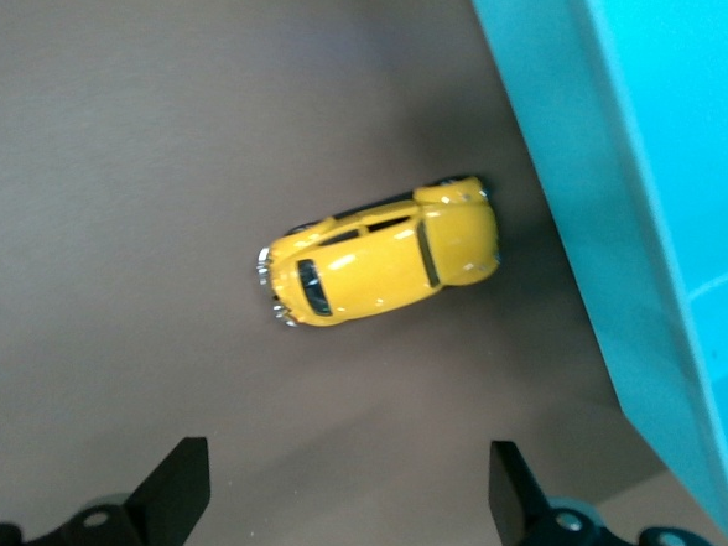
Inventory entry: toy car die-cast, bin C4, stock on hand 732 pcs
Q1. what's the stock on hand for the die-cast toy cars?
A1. 732 pcs

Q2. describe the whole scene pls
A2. The camera looks down at a smooth grey-brown surface with a small yellow toy car near the middle. A bright blue, flat-sided object fills the right side and is cut off by the frame. Two black gripper fingers reach in from the bottom corners, and nothing is held between them.

Q3. In the gripper's frame of reference, is the yellow beetle car near (x=380, y=266) up or down from the jaws' axis, and how much?
A3. Offset is 59 millimeters up.

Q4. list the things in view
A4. yellow toy car, blue flat-sided object, black gripper fingers

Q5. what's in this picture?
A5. A yellow toy car sits on a plain grey-brown surface next to a bright blue object, with two black gripper fingers at the bottom edge.

